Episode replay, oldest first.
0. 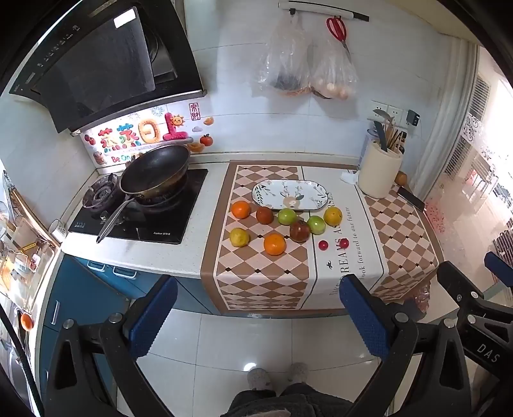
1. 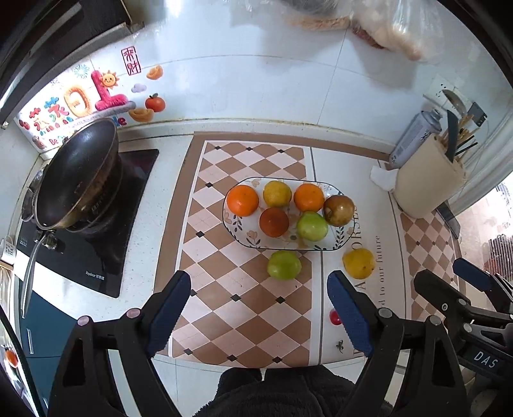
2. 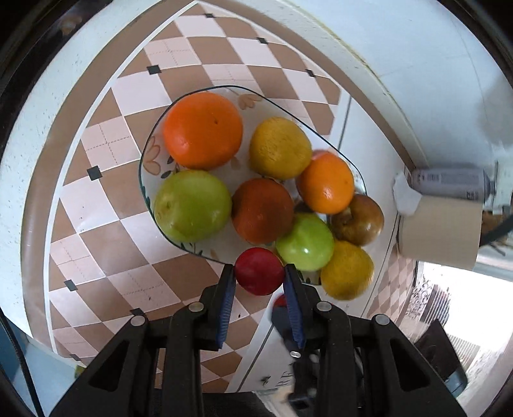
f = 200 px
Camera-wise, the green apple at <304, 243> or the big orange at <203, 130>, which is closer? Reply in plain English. The big orange is closest.
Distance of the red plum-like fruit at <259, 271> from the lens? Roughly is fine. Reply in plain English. Around 0.11 m.
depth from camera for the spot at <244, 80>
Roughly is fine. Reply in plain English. Somewhere near 0.18 m.
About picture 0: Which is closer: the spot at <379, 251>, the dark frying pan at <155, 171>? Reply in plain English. The spot at <379, 251> is in front.
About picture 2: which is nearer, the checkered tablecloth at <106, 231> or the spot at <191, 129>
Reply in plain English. The spot at <191, 129>, it seems.
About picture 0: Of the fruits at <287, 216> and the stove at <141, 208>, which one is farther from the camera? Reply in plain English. The stove is further away.
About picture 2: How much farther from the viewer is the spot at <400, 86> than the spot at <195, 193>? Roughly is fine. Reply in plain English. Roughly 0.09 m.
